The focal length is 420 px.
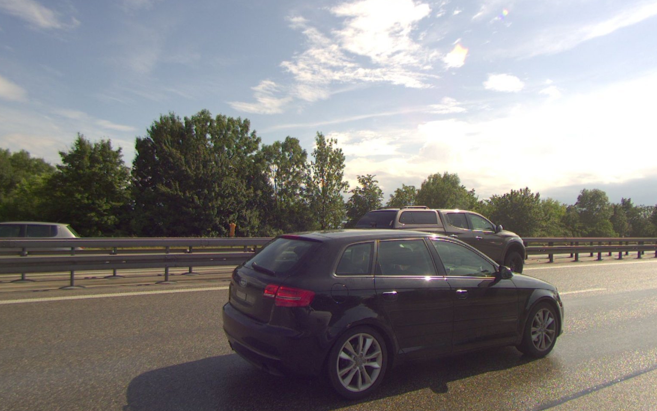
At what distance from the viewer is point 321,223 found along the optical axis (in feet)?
145

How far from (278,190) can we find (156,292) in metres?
31.6

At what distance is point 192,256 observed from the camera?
10137 mm

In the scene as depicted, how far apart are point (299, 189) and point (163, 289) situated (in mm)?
32217

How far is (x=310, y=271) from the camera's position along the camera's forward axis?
3.73 m

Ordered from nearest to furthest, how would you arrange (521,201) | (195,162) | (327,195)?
(195,162)
(327,195)
(521,201)

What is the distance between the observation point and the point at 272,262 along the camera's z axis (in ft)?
11.7

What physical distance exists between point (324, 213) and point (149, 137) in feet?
60.5

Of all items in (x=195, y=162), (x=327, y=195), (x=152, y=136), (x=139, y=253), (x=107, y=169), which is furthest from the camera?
(x=327, y=195)

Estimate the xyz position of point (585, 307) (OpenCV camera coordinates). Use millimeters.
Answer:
(4579, 1738, 7560)

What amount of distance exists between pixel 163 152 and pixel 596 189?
2725 inches

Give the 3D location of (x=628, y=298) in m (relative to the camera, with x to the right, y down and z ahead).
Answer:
(6.11, 1.82, 8.66)

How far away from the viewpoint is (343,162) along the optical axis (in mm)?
43111

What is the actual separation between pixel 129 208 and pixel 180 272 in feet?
78.6

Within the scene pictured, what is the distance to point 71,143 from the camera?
106 ft

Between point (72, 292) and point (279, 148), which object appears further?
point (279, 148)

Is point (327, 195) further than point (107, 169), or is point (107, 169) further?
point (327, 195)

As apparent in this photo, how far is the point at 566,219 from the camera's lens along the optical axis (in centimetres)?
6843

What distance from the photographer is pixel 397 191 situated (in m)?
63.4

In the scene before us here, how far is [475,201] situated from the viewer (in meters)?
67.7

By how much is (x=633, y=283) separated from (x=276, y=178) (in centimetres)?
3889

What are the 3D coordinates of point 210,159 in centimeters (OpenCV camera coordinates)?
(-1025, -383, 3633)

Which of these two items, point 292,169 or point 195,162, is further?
point 292,169
